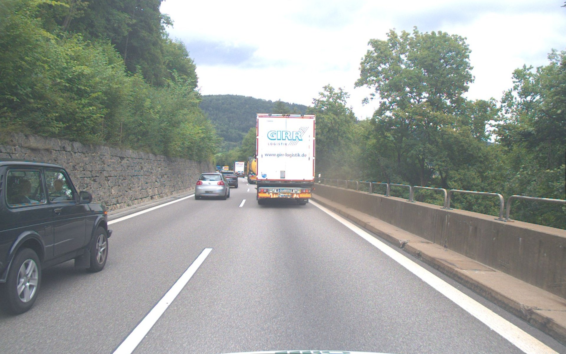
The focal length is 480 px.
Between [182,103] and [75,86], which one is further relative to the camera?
[182,103]

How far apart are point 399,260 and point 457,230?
55.4 inches

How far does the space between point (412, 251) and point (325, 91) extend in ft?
150

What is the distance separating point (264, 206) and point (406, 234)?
1139cm

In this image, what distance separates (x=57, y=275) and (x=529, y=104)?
1562 inches

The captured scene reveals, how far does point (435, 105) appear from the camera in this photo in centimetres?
3053

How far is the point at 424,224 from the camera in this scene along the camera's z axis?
1084 cm

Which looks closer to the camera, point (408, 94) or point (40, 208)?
point (40, 208)

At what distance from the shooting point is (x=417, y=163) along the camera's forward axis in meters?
34.3

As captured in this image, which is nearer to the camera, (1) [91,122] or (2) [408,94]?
(1) [91,122]

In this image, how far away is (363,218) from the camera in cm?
1465

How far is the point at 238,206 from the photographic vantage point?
21727 mm

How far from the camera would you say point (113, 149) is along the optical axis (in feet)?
63.6

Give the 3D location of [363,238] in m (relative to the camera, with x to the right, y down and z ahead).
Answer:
(1.83, 1.47, 11.41)

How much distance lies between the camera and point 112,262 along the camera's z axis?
8026 millimetres

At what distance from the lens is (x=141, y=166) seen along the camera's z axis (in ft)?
76.3

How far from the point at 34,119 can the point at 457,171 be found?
23.1 metres

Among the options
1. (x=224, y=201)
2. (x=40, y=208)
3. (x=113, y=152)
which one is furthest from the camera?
(x=224, y=201)

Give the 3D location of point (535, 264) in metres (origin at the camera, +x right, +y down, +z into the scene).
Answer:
(3.32, 1.15, 6.37)

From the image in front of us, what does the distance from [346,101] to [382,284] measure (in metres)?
48.8

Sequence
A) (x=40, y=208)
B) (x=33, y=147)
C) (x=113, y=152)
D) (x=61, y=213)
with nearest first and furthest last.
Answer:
(x=40, y=208)
(x=61, y=213)
(x=33, y=147)
(x=113, y=152)

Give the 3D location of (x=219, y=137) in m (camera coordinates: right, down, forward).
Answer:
(-8.93, -4.50, 62.16)

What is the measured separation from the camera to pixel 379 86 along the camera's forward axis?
34.9 m
